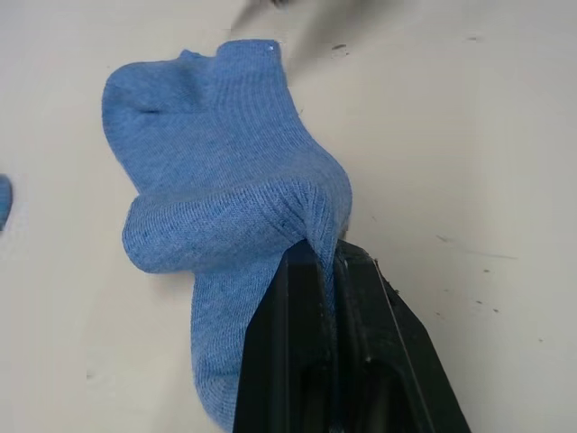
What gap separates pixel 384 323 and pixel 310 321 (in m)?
0.013

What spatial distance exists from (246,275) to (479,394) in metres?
0.071

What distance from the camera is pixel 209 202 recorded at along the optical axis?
0.328ft

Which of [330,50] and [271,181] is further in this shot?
[330,50]

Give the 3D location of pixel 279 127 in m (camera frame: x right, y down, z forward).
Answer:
(-0.003, -0.034, 0.141)

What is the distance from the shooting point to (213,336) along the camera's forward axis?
0.332ft

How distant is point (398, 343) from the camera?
6.1 centimetres

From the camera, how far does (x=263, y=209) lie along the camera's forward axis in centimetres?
9.2

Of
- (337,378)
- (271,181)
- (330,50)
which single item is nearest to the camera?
(337,378)

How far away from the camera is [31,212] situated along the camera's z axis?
18.5cm

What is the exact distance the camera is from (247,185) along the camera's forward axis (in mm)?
97

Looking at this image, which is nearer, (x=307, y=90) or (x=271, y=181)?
(x=271, y=181)

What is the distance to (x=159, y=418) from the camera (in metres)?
0.109

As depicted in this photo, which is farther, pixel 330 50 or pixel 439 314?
pixel 330 50

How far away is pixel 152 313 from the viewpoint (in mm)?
128

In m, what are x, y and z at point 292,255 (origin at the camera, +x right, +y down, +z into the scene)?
(0.002, 0.009, 0.079)

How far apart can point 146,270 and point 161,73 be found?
0.098 metres

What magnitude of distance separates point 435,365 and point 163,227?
0.076m

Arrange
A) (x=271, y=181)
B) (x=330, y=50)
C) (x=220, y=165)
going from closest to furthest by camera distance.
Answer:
(x=271, y=181)
(x=220, y=165)
(x=330, y=50)

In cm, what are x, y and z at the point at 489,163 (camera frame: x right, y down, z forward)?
(7.3, -1.8, 12.6)

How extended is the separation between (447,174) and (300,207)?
0.220ft

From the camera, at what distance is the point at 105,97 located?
0.164 meters
